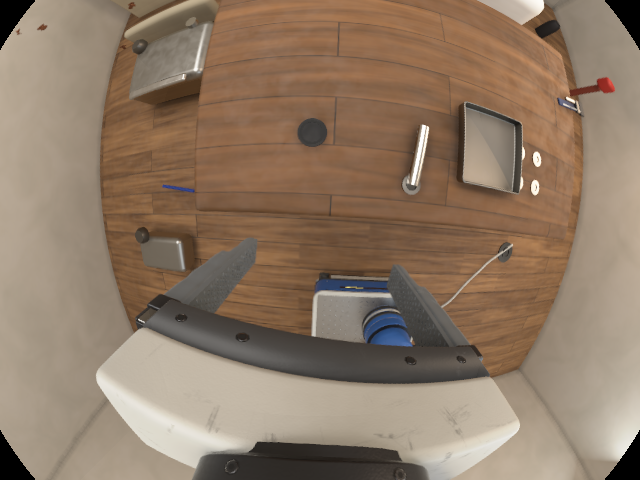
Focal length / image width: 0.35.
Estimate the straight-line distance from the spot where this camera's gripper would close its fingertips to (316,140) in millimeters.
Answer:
245

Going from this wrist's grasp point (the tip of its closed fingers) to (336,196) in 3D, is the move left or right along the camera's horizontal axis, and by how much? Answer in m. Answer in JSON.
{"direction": "right", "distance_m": 0.025}

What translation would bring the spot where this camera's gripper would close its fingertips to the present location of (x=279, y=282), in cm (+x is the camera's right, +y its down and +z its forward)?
(-24.0, 22.6, 107.0)

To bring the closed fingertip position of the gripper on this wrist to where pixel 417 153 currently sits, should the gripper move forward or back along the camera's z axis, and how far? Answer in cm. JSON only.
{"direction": "forward", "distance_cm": 13.4}

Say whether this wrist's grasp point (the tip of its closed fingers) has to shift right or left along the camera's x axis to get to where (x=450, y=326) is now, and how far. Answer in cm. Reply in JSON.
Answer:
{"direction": "right", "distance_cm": 7.3}

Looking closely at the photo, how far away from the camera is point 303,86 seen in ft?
1.100

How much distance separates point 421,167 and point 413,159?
0.064ft

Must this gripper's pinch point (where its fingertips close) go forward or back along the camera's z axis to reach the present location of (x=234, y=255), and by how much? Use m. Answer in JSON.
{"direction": "back", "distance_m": 0.051}

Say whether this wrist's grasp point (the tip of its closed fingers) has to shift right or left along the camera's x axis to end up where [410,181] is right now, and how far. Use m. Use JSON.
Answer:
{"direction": "right", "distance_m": 0.152}

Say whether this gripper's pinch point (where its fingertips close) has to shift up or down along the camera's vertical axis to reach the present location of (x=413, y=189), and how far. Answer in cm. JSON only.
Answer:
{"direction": "up", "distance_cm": 11.4}

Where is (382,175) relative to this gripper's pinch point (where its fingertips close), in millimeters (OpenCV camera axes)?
(107, -136, 168)

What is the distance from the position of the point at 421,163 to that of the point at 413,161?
0.015m

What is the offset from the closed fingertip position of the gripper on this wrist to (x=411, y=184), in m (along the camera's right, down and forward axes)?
(0.157, -0.120, 0.157)

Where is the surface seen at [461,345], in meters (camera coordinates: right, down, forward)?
(0.072, 0.054, 0.090)

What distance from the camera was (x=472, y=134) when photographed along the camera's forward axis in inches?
13.15

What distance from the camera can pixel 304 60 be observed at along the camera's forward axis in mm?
319

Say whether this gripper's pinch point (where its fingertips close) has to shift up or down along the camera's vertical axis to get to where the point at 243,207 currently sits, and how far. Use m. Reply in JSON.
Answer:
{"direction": "up", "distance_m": 0.083}

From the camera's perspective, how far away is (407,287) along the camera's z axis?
0.527 ft

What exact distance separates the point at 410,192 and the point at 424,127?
121 millimetres

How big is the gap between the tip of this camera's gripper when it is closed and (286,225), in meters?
0.995
